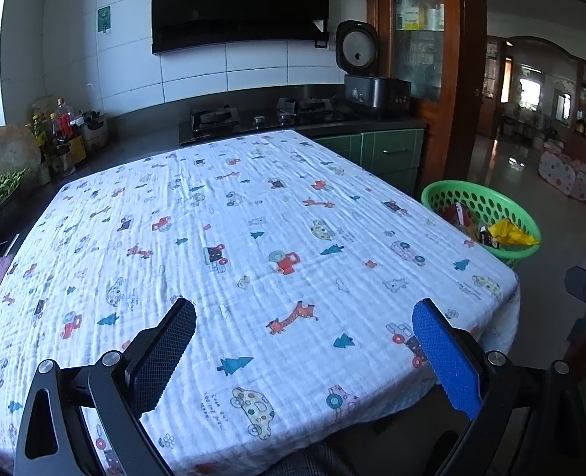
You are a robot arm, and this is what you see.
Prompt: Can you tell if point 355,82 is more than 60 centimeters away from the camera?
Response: yes

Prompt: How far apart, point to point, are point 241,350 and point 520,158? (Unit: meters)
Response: Somewhere around 4.940 meters.

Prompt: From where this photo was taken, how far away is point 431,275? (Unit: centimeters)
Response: Around 28.8 centimeters.

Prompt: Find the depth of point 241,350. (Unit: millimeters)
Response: Maybe 226 millimeters.

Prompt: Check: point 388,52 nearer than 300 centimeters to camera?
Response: yes

